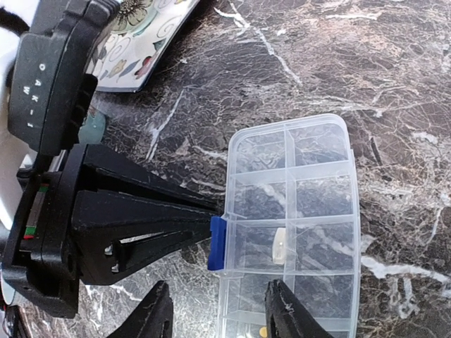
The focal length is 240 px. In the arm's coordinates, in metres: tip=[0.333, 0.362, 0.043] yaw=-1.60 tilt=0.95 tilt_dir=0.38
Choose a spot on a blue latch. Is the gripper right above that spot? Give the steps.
Blue latch: at (217, 243)
Where the gripper would land: (251, 285)
Gap right in the picture ≈ -0.003 m
Gap up in the picture ≈ 0.022 m
Picture right, in the arm's axes = (cos(yaw), sin(yaw)) = (cos(-1.60), sin(-1.60)) = (-0.029, -1.000)
Picture up, in the arm's axes = (-sin(yaw), cos(yaw)) = (1.000, -0.029)
Move = gap right × picture right + gap up × picture up = -0.003 × (-0.029, -1.000) + 0.022 × (1.000, -0.029) = (0.022, 0.002) m
Goal = tip + move = (0.333, 0.362) + (0.022, 0.002) = (0.355, 0.364) m
Length of the move = √(0.022² + 0.002²) = 0.022 m
Lined up (within 0.02 m)? 0.022 ≥ 0.02, so no
